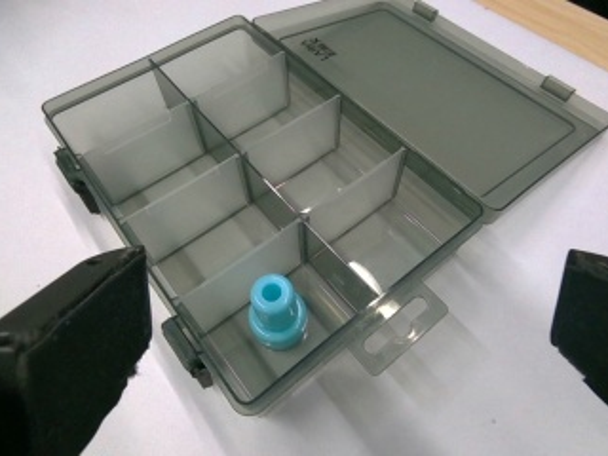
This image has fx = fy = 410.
Q: Point to the lid. (Use 'absent' if it's out of view.)
A: (x=439, y=105)
Q: What's the z-distance of pixel (x=390, y=135) from the camera (inches)? Digits only.
A: 8.1
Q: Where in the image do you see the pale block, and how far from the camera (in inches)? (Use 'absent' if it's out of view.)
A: absent
Q: Find the real distance, not the image one, between the box @ (x=190, y=122) and pixel (x=485, y=405). (in inches) Digits only. (Use 'absent' if it's out of view.)
A: 8.0
